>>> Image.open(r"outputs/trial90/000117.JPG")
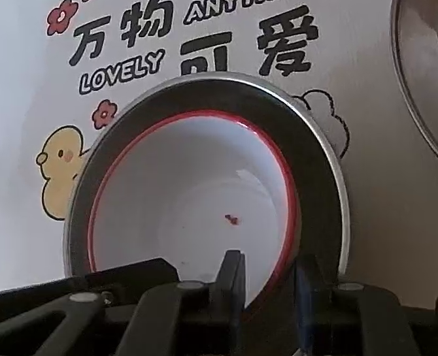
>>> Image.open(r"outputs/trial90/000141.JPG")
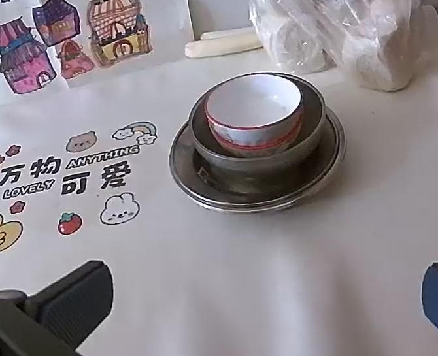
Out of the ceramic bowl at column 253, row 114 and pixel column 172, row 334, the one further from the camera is the ceramic bowl at column 253, row 114.
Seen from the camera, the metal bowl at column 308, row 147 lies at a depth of forty-two centimetres.
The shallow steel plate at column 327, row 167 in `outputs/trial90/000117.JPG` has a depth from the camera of fifteen centimetres.
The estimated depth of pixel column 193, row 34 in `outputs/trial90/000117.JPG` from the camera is twenty-seven centimetres.
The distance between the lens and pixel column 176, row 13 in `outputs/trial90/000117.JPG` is twenty-eight centimetres.
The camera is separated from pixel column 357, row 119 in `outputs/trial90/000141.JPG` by fifty-one centimetres.
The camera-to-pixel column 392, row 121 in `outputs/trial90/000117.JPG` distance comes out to twenty centimetres.
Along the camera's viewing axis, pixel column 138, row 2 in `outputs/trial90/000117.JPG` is thirty centimetres out.
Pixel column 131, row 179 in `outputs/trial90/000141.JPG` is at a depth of fifty-one centimetres.
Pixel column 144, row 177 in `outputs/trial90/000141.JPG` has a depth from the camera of fifty-one centimetres.
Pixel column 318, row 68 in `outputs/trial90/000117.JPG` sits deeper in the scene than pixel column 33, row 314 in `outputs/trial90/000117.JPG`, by fourteen centimetres.
